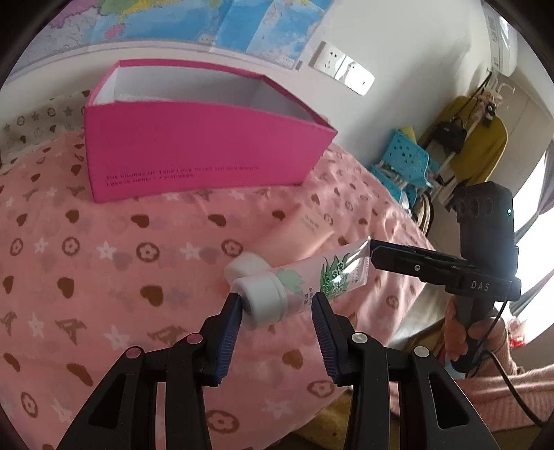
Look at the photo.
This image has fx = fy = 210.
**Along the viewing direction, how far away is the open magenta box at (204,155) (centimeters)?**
19.1 cm

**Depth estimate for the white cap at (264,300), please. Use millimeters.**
113 mm

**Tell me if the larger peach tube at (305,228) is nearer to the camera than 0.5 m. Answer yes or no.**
yes

